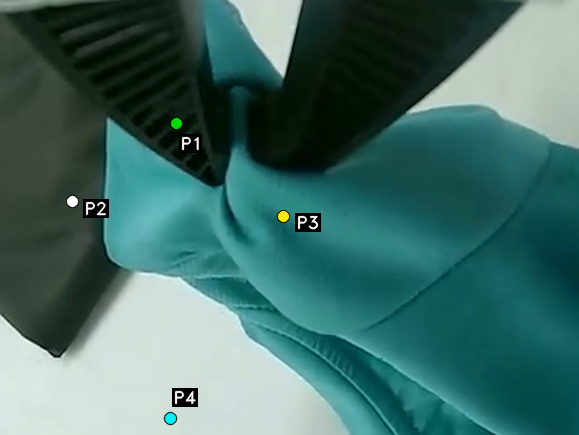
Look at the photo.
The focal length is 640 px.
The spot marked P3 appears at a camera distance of 13 cm.
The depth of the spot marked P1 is 11 cm.
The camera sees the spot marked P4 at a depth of 29 cm.
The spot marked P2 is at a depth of 29 cm.
